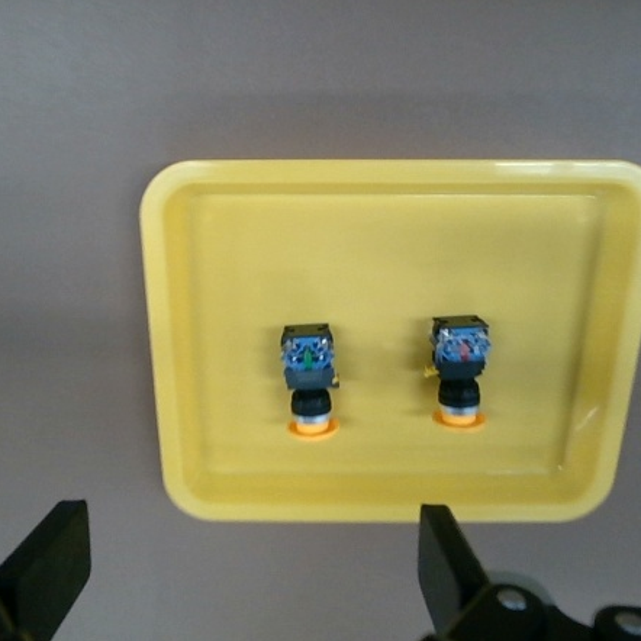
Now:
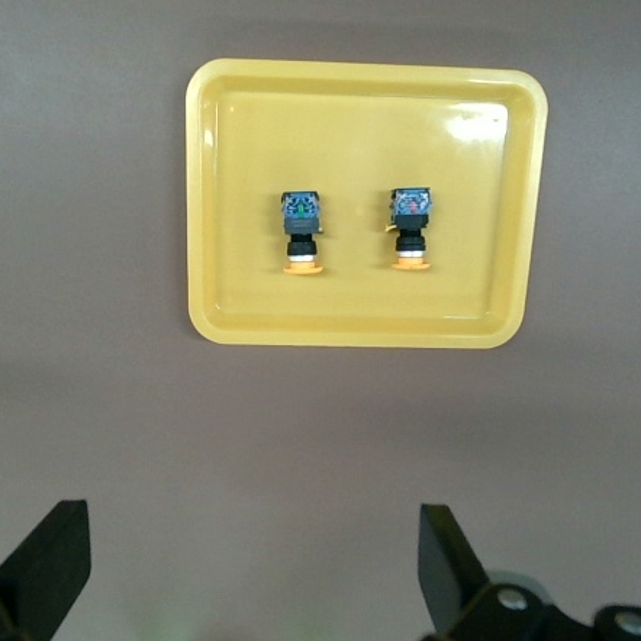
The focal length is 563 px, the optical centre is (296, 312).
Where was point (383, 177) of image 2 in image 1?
[421, 301]
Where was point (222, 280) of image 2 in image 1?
[207, 434]
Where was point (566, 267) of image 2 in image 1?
out of view
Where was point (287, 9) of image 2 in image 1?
[281, 76]
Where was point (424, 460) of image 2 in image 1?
hidden
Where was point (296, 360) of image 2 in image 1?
[307, 526]
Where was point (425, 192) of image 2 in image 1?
[482, 330]
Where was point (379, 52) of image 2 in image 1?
[415, 132]
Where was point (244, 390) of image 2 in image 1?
[242, 561]
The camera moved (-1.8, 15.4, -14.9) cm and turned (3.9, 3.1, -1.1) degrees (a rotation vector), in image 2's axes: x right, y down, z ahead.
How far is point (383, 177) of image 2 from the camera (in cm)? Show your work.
Same point in image 1: (421, 301)
Lens distortion: small
Corrected for the turn = (421, 301) rotated by (-3.9, -3.1, 1.1) degrees = (389, 341)
Disparity in y = 341 - 177 = 164 px
Pixels from centre = 341 - 312 = 29 px
Depth = (focal length * move down - pixels from centre * move ahead) / disparity = (563 * 15.4 - 29 * (-14.9)) / 164 = (8670.2 - (-432.1)) / 164 = 9102.3 / 164 = 55.5 cm
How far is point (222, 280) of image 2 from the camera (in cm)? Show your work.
Same point in image 1: (207, 434)
Lens distortion: small
Corrected for the turn = (207, 434) rotated by (-3.9, -3.1, 1.1) degrees = (171, 474)
Disparity in y = 474 - 280 = 194 px
Pixels from centre = 474 - 312 = 162 px
Depth = (focal length * move down - pixels from centre * move ahead) / disparity = (563 * 15.4 - 162 * (-14.9)) / 194 = (8670.2 - (-2413.8)) / 194 = 11084 / 194 = 57.1 cm
